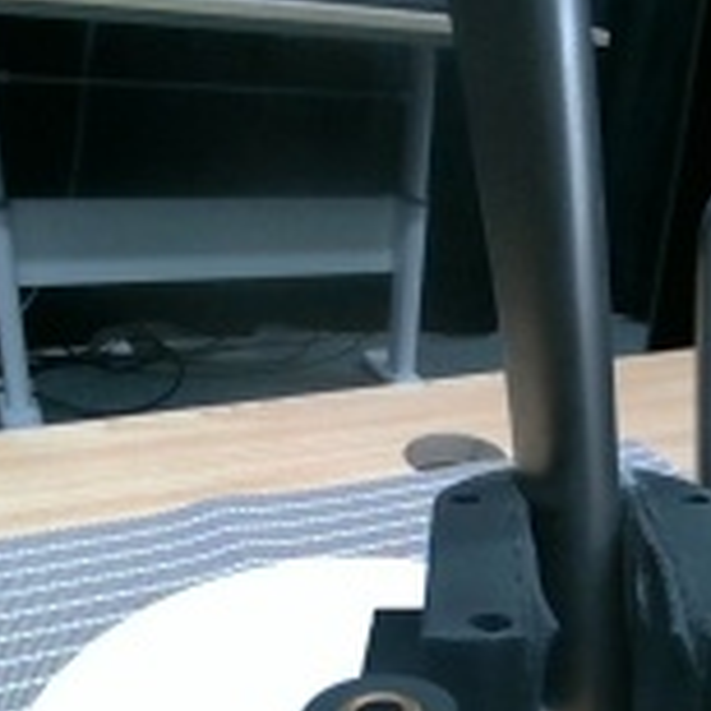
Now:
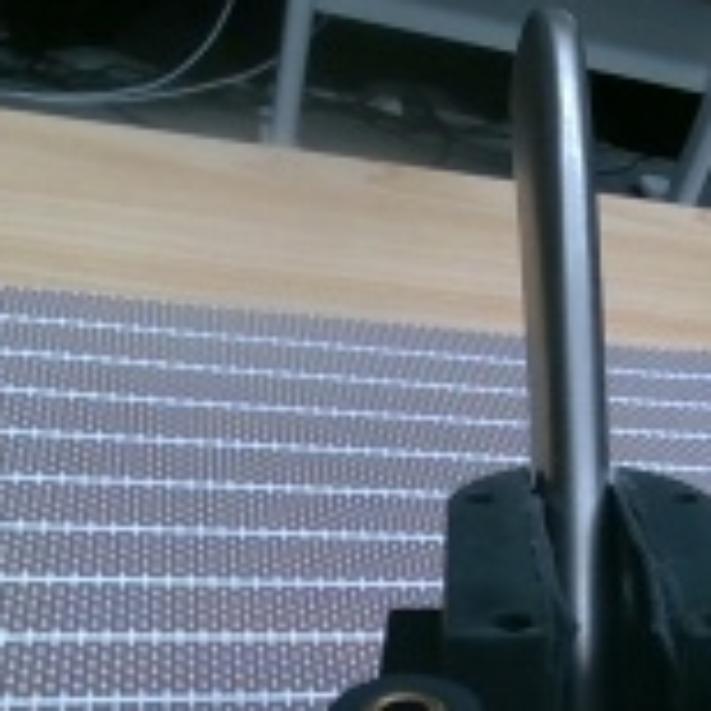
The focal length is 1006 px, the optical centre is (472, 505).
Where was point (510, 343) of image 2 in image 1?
[21, 541]
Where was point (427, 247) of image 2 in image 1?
out of view
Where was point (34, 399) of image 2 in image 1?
out of view
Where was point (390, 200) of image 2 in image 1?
out of view
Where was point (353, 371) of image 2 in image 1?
out of view
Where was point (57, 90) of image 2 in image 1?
out of view
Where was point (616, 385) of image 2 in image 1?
[99, 549]
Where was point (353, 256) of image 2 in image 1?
out of view
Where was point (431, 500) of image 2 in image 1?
out of view
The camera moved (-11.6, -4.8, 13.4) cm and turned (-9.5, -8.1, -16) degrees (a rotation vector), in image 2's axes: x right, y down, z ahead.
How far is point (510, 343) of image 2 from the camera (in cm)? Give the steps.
In image 1: (21, 541)
Lens distortion: small
Corrected for the turn = (21, 541) rotated by (9.5, 8.1, 16) degrees = (205, 275)
Shift in x = 205 - 510 = -305 px
Pixels from centre = 205 - 472 = -267 px
Depth = (focal length * move right - pixels from centre * move ahead) / shift = (1006 * (-11.6) - (-267) * 13.4) / (-305) = (-11669.6 - (-3577.8)) / (-305) = -8091.8 / (-305) = 26.5 cm
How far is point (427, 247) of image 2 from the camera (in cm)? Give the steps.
In image 1: out of view, so can't triangulate
Depth by eye: about 29.0 cm
